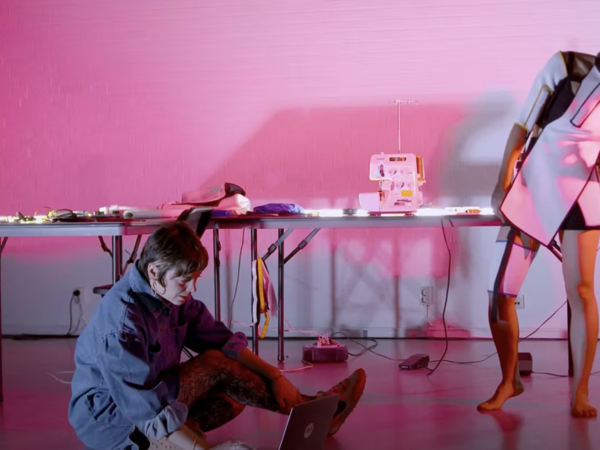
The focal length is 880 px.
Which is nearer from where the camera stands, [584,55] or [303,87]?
[584,55]

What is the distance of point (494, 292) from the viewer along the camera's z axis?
333cm

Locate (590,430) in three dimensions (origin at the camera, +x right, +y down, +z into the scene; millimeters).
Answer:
(1018, 720, 2996)

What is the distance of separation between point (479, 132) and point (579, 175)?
2236 mm

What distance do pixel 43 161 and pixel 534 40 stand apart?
10.7ft

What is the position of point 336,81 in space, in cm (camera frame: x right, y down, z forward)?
(23, -90, 551)

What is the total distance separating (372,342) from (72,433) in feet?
8.38

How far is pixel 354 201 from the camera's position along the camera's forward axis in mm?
5496

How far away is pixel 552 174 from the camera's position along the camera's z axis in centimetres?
317

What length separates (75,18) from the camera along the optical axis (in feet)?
19.2

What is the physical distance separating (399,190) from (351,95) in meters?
1.22

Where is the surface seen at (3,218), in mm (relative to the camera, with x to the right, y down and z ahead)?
(-1270, -26, 3859)

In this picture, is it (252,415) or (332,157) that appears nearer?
(252,415)

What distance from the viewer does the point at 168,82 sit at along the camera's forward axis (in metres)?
5.70

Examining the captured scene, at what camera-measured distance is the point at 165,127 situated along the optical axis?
18.8ft

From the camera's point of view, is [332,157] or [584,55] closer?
[584,55]

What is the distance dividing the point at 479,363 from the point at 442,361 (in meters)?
0.21

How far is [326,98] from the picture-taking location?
5526mm

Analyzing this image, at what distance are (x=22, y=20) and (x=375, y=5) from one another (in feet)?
7.68

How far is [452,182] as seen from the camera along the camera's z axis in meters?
5.39

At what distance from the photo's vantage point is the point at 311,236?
4831 mm
